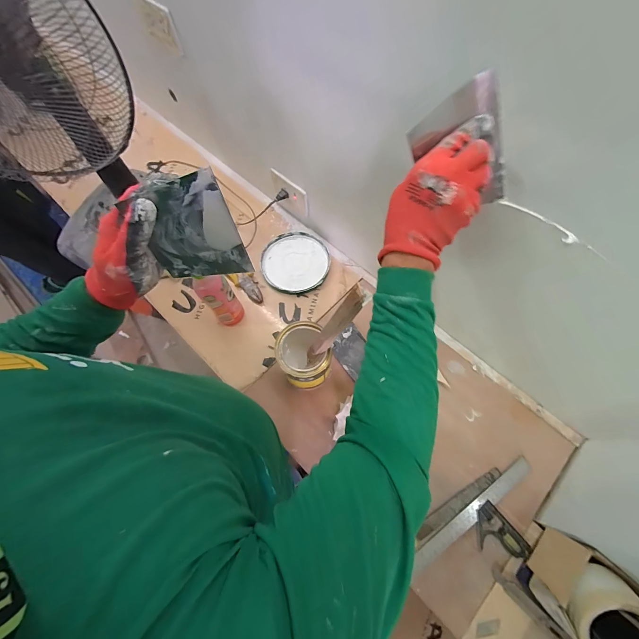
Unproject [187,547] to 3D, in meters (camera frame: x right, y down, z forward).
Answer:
(-0.071, 0.123, 0.162)

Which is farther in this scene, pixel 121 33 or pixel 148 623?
pixel 121 33

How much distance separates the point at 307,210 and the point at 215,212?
0.484m

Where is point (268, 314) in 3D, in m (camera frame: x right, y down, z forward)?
(-0.121, -0.013, 0.713)

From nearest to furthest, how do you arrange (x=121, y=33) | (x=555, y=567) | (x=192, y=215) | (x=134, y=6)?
(x=192, y=215)
(x=555, y=567)
(x=134, y=6)
(x=121, y=33)

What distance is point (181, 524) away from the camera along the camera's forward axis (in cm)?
17.4

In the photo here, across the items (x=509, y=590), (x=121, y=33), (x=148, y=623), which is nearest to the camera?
(x=148, y=623)

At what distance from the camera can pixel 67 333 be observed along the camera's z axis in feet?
1.140

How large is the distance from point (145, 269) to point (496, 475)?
67.8 cm

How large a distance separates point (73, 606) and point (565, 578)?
1.996 ft

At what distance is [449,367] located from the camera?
0.650 metres

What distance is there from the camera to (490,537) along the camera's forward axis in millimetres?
537

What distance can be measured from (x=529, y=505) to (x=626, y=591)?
0.155 m

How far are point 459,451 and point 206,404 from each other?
0.503 meters

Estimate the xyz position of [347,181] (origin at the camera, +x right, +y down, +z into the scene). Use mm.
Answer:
(54, -269, 586)

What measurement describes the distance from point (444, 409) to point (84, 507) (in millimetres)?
609

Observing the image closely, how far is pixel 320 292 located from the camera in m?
0.734

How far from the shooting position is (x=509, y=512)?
0.546 meters

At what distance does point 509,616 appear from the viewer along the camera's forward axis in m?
0.491

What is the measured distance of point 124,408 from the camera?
256 millimetres

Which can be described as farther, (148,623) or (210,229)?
(210,229)

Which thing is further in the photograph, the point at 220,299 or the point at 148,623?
the point at 220,299

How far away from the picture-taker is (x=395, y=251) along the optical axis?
355 mm
